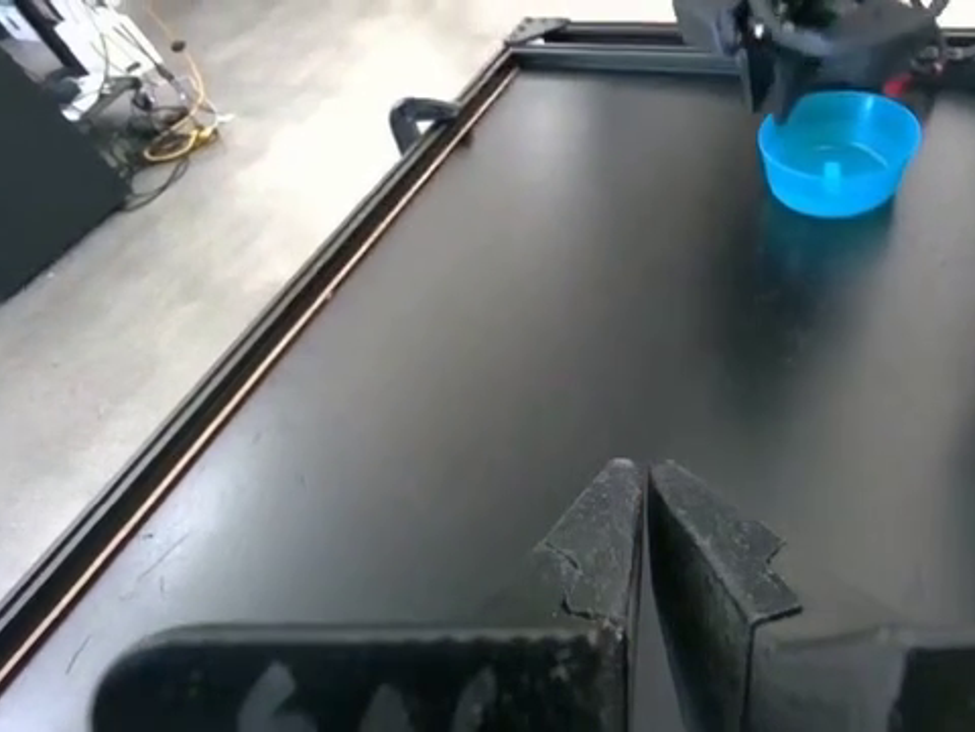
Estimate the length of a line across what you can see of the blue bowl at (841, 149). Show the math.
Real span ~ 11.1 cm
Edges: (762, 154), (913, 154)
Span in the image = 913 - 762 = 151 px
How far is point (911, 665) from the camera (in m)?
0.04
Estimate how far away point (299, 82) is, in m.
3.29
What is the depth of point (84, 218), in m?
2.67
